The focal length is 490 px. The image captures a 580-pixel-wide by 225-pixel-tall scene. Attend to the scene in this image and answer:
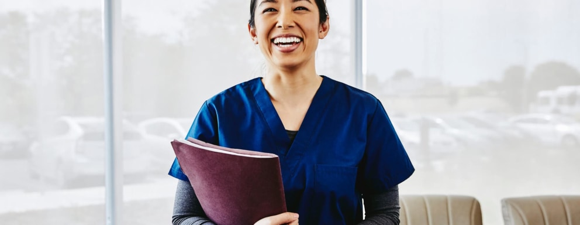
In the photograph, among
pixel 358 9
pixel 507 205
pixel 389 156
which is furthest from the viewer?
pixel 358 9

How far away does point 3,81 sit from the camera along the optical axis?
2.08m

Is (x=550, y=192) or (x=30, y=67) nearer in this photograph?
(x=30, y=67)

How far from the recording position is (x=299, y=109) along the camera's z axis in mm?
1126

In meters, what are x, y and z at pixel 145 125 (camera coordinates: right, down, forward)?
(-0.71, 0.06, 2.42)

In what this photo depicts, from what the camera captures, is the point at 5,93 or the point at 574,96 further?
the point at 574,96

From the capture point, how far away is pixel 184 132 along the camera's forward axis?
2.52m

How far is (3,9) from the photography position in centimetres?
206

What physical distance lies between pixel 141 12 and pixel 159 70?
290 millimetres

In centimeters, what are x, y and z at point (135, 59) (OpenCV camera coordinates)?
(-75, -26, 237)

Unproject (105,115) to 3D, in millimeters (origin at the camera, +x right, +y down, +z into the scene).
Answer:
(-878, 13, 2326)

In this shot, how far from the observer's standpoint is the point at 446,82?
274cm

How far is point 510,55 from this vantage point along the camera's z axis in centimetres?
275

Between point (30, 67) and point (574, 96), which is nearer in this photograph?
point (30, 67)

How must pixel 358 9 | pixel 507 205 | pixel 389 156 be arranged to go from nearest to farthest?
pixel 389 156, pixel 507 205, pixel 358 9

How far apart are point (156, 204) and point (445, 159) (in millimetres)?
1594

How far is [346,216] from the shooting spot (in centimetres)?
106

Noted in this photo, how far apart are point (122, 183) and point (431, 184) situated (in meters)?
1.66

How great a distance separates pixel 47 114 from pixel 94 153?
0.28 metres

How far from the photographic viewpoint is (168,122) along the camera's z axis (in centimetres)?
247

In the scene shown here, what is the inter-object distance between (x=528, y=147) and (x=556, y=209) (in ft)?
2.56

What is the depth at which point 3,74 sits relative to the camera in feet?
6.83

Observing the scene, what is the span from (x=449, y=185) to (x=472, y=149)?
0.24m
